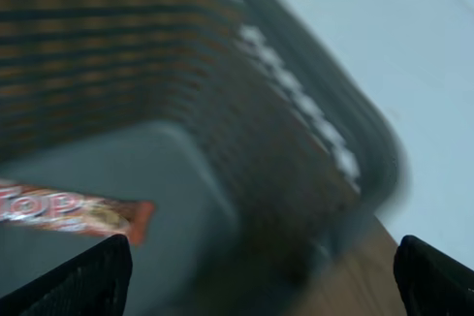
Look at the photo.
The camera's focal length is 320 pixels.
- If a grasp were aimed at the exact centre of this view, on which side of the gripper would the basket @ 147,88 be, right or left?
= left
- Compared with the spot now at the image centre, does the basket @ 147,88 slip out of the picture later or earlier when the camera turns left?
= later
